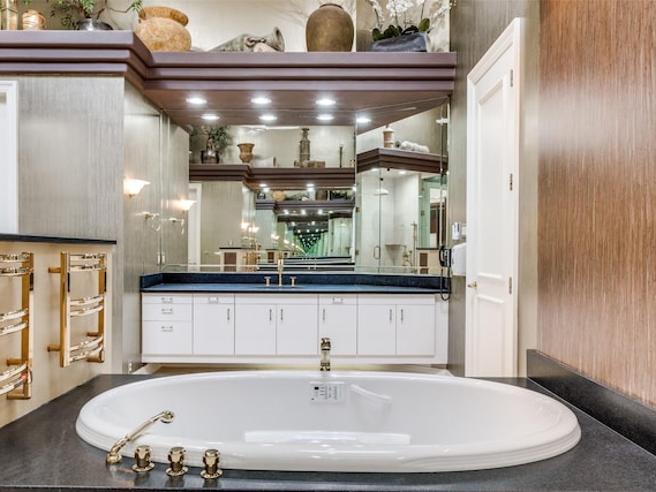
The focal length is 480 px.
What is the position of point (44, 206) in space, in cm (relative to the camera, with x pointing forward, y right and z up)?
(349, -207, 29)

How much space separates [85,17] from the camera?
402cm

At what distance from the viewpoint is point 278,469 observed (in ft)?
3.77

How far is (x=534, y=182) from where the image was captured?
7.01 feet

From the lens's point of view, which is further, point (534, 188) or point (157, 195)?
point (157, 195)

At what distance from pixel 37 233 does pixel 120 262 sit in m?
0.65

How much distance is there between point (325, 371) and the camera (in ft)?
6.70

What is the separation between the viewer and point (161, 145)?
434 centimetres

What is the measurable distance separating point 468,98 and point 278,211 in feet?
6.53

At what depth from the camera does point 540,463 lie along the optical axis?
1.22 metres

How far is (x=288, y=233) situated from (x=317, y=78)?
141 cm

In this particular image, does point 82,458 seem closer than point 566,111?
Yes

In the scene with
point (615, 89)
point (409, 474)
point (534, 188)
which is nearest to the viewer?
point (409, 474)

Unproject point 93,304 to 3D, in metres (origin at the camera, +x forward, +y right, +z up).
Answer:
(2.15, -1.05, -0.26)

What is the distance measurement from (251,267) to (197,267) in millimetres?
515

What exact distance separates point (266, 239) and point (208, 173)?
0.84m

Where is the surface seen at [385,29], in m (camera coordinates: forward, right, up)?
(4.23, 0.51, 1.91)

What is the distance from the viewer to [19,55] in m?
3.43

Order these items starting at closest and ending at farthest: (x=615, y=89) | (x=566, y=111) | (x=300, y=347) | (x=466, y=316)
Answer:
(x=615, y=89) < (x=566, y=111) < (x=466, y=316) < (x=300, y=347)

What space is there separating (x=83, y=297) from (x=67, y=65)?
7.26ft

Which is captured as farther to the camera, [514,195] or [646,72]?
[514,195]

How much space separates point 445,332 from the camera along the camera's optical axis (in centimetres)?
391

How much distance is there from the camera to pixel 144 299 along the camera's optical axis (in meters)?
3.86
